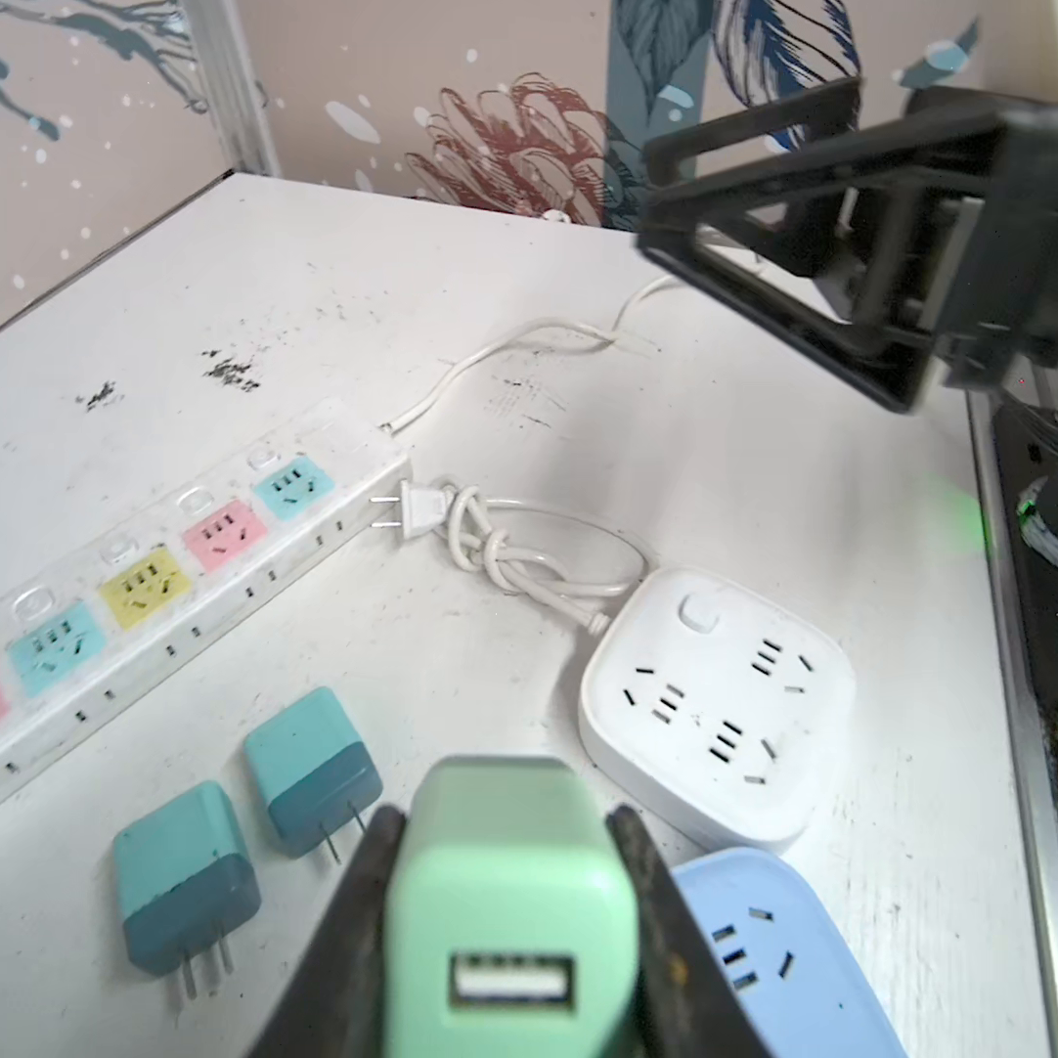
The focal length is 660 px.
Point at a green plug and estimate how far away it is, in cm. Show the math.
Position in the image: (510, 906)
Edge pixels: (385, 908), (637, 908)
Span in pixels = 637 − 385 = 252 px
Actual span ≈ 2.6 cm
Distance = focal length × actual span / span in pixels = 660 × 2.6 / 252 = 6.8 cm
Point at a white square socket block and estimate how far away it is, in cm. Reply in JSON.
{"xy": [719, 683], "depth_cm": 27.6}
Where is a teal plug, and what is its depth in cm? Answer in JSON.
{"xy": [308, 760], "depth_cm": 26.4}
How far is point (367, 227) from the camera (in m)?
0.63
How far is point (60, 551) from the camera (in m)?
0.38
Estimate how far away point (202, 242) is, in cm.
62.6
